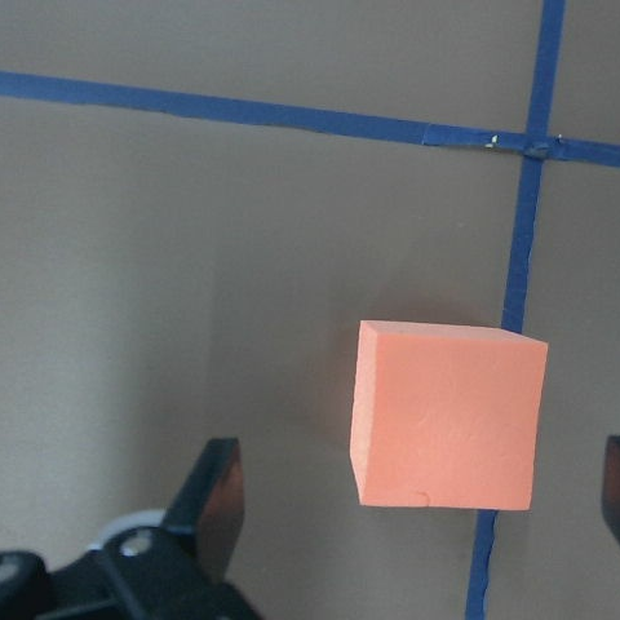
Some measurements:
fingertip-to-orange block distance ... 2.1 inches
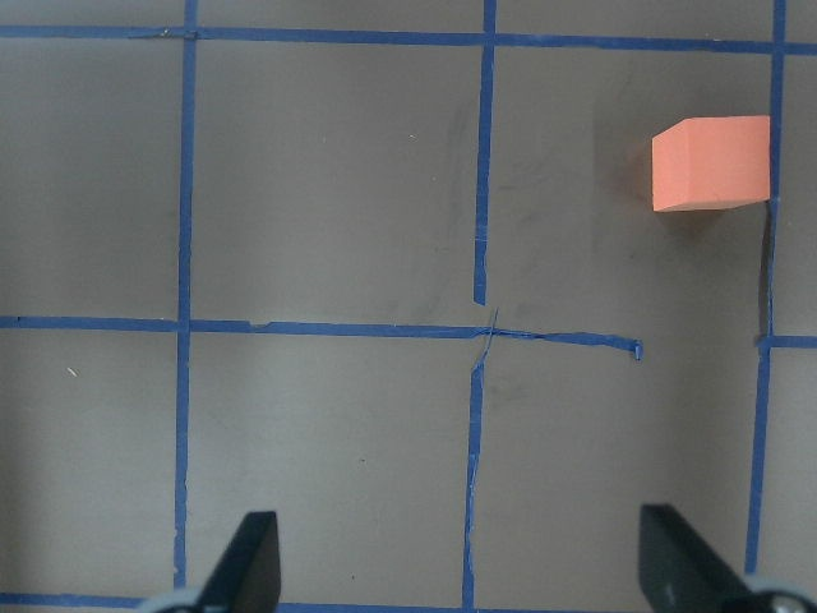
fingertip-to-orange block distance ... 14.8 inches
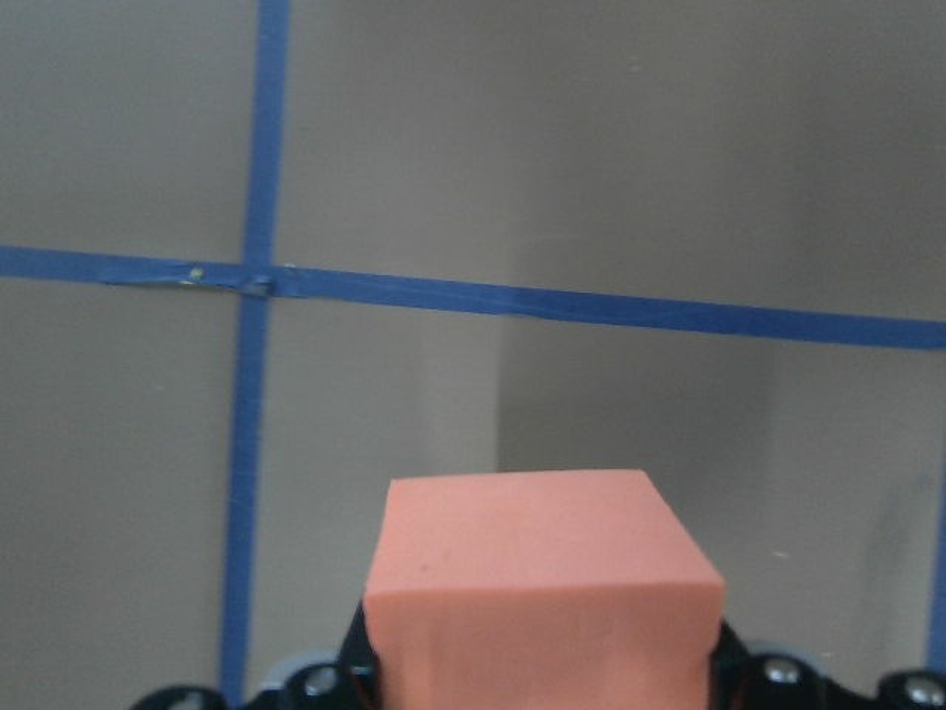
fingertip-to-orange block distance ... 1.9 inches
